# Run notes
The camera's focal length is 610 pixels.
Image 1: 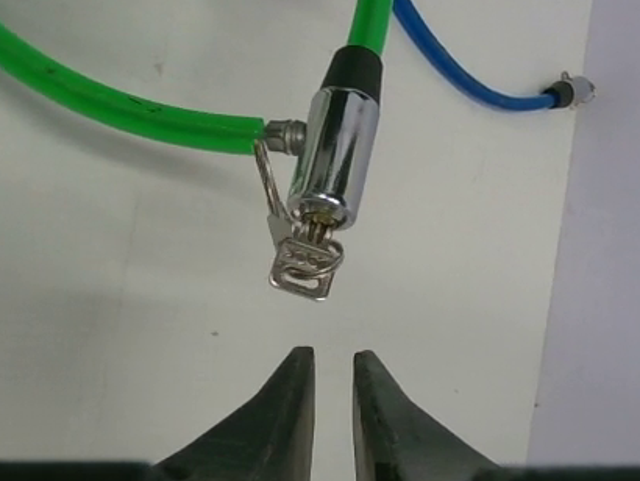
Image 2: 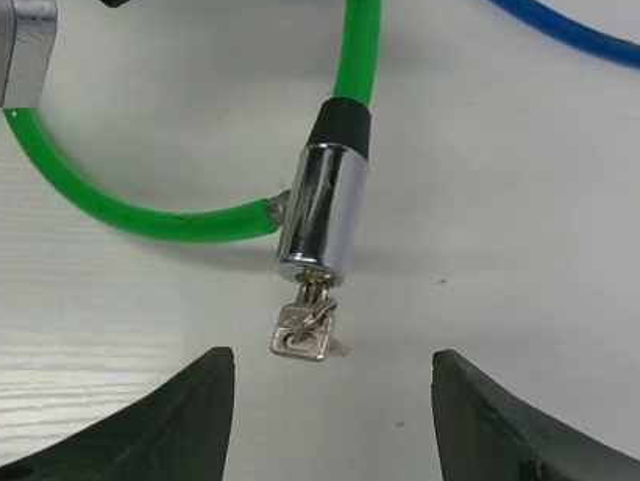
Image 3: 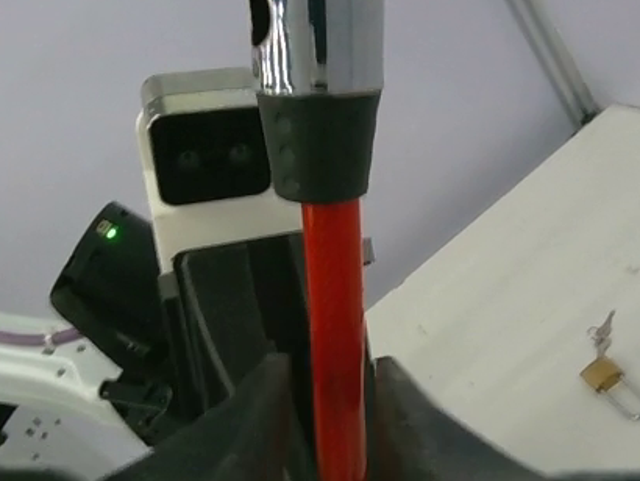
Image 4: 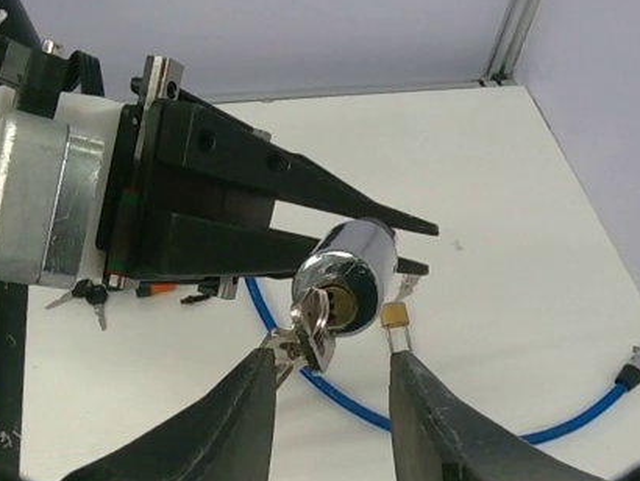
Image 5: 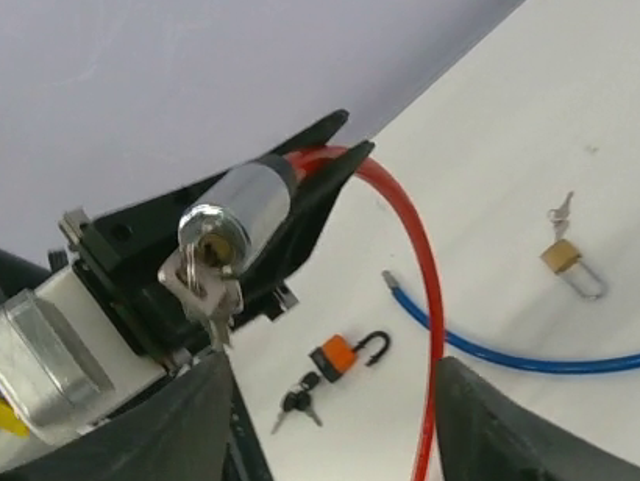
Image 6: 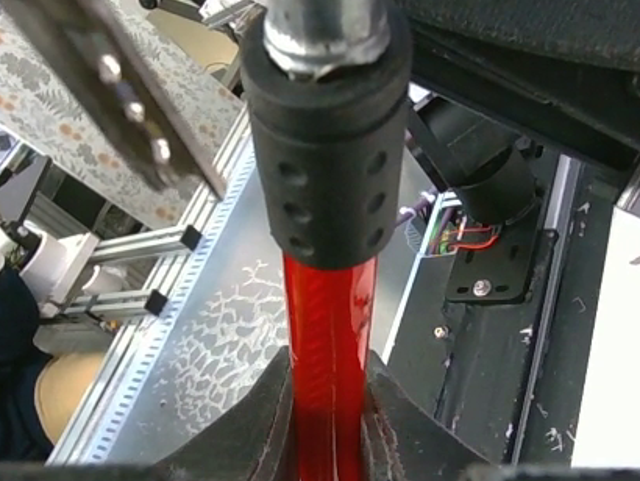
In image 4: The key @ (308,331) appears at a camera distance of 14.7 cm.
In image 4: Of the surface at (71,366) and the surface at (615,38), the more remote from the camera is the surface at (615,38).
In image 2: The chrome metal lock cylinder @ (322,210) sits 17.6 cm from the camera.
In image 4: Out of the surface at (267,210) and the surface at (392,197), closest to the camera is the surface at (267,210).
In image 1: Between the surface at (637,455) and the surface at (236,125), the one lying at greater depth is the surface at (637,455).
